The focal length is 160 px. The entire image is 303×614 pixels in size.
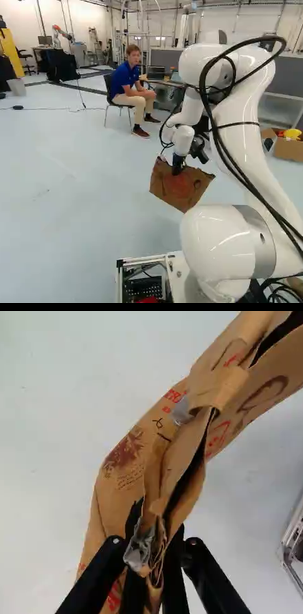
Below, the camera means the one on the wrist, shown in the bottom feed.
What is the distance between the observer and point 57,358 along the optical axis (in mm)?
693

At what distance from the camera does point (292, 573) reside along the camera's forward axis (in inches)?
20.39

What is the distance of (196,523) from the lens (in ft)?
2.394

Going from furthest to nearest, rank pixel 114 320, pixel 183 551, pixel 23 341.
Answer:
pixel 23 341 > pixel 114 320 > pixel 183 551

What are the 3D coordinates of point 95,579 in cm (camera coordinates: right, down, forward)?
(-3.3, 6.9, 9.3)

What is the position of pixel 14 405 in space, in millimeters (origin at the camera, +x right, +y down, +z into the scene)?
(-660, -271, 803)

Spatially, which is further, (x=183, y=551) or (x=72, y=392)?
(x=72, y=392)

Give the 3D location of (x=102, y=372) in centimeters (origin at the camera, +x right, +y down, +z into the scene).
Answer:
(-19.2, -35.2, 66.3)

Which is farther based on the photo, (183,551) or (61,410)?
(61,410)

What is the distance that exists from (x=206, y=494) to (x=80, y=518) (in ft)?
2.213

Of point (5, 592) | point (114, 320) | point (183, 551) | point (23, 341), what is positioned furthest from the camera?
point (5, 592)

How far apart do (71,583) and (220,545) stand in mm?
1017

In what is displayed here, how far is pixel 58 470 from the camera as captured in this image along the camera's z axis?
84.1 centimetres

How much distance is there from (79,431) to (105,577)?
0.748 metres

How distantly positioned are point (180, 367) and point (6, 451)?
3.181 ft

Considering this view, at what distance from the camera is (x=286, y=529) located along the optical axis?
2.093ft

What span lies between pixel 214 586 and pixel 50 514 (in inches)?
42.25

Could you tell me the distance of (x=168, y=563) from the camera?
105 mm

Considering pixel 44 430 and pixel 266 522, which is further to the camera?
pixel 44 430

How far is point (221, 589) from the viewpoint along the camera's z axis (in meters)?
0.087

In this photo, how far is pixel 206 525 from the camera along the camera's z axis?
721 millimetres

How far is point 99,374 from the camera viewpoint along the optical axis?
66.8cm

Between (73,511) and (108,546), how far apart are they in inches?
35.13
